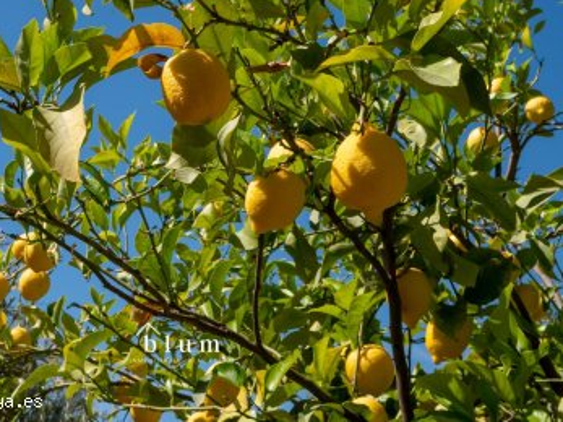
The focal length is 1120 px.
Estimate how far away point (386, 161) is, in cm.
97.3
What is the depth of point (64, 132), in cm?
88.8
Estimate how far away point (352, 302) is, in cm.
134.0
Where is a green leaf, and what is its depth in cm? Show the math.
Position in the image: (65, 137)
Edges: (64, 179), (73, 94)
Size in the image = sqrt((73 - 64)^2 + (179 - 94)^2) = 85 px
Actual size: about 6.7 cm
Distance = focal length * actual size / size in the image = 1120 * 6.7 / 85 = 88.3 cm
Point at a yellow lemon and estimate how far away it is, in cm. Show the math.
Position in the image: (369, 172)
Edges: (365, 127), (375, 224)
Size in the image = sqrt((375 - 365)^2 + (224 - 127)^2) = 98 px
Actual size: about 8.6 cm
Distance = focal length * actual size / size in the image = 1120 * 8.6 / 98 = 98.3 cm
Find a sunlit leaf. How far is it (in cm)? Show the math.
Position in the image: (143, 41)
Edges: (107, 54), (179, 30)
Size in the image = sqrt((179 - 107)^2 + (54 - 30)^2) = 76 px
Actual size: about 6.8 cm
Distance = focal length * actual size / size in the image = 1120 * 6.8 / 76 = 100.2 cm
